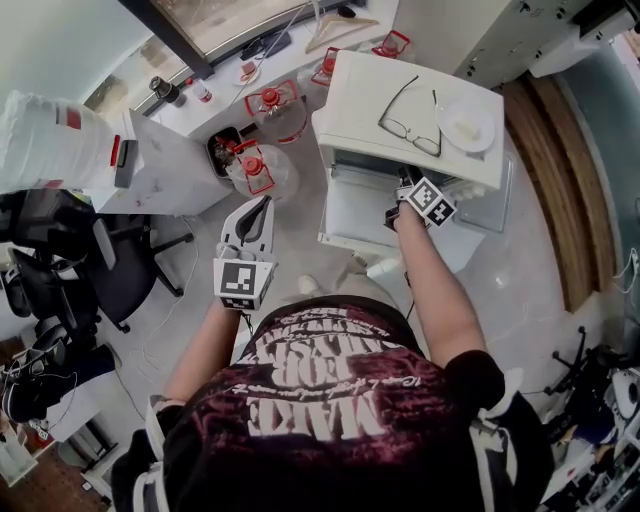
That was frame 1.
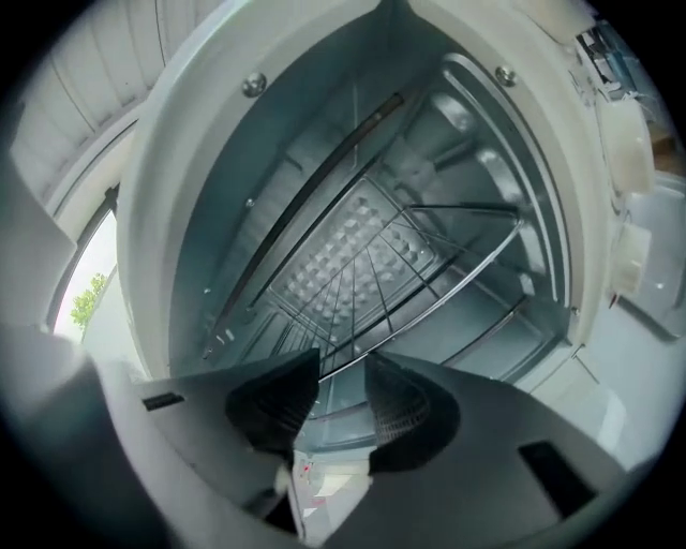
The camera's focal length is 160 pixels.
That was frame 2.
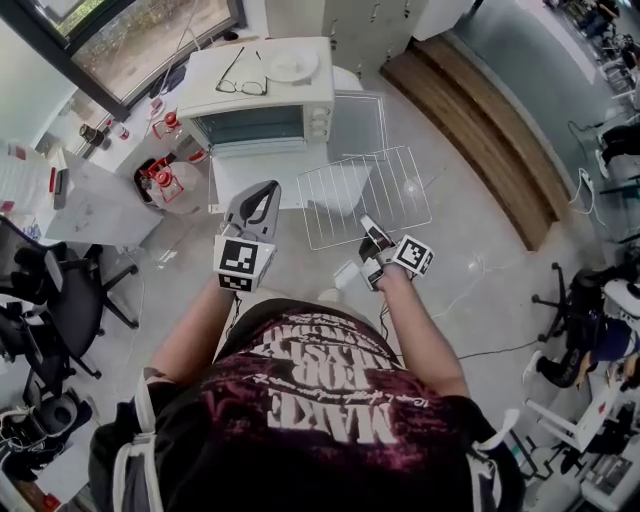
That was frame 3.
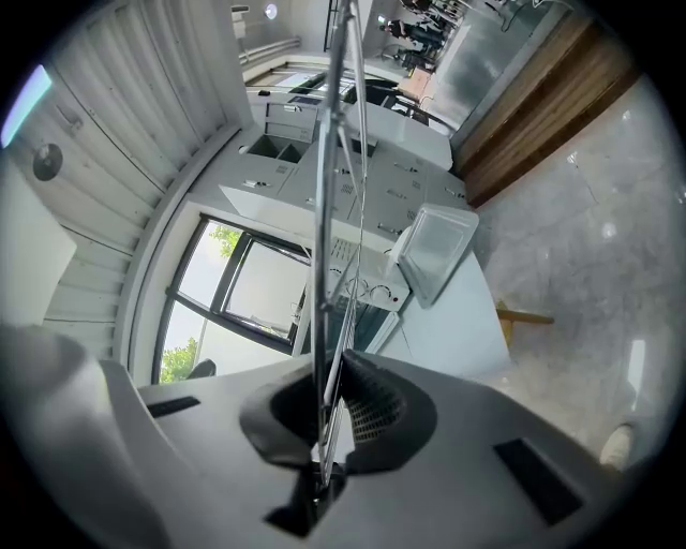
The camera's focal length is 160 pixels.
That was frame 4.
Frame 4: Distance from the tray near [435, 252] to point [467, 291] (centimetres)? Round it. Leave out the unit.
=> 15
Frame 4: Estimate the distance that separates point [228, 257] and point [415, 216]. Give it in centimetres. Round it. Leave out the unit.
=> 176
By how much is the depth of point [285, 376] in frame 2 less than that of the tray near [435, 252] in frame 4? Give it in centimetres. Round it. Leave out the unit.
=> 31
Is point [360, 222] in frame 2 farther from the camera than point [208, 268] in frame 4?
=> no
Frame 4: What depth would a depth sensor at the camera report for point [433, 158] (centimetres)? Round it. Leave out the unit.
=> 108
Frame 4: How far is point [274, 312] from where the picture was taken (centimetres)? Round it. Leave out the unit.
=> 157
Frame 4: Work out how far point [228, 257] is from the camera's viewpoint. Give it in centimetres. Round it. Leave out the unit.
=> 150
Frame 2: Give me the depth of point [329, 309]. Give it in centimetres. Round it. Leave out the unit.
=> 34
